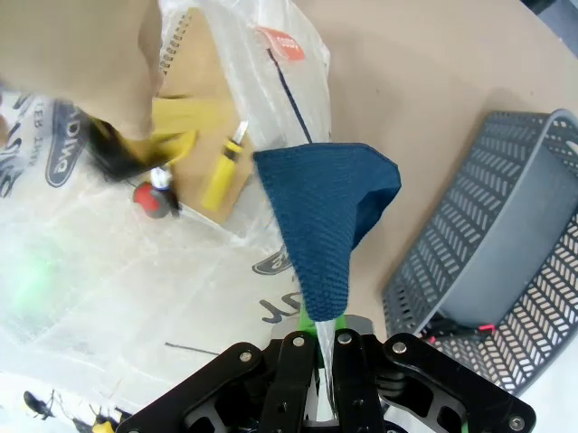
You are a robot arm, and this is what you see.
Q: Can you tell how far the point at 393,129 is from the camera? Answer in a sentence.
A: Relative to the camera, the point at 393,129 sits at a depth of 0.340 meters.
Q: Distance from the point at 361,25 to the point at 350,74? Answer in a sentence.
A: The estimated distance from the point at 361,25 to the point at 350,74 is 0.057 meters.
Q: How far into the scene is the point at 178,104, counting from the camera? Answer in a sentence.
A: The distance from the camera to the point at 178,104 is 0.330 meters.
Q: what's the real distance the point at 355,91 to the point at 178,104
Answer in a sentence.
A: The point at 355,91 and the point at 178,104 sit about 0.191 meters from each other.
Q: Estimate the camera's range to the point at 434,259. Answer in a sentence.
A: The range from the camera to the point at 434,259 is 0.308 meters.
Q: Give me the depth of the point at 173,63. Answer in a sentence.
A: Along the camera's viewing axis, the point at 173,63 is 0.325 meters out.
